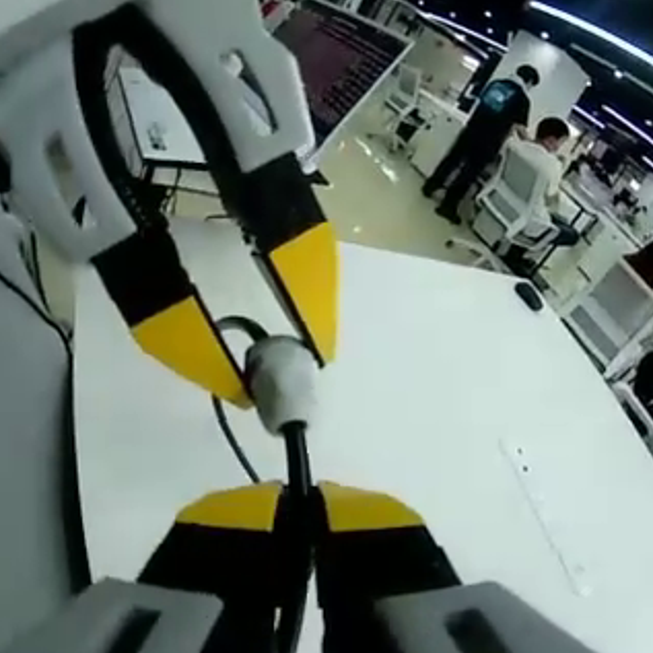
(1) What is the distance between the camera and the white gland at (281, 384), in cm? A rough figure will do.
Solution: 13 centimeters
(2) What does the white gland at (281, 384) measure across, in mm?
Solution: 21 millimeters
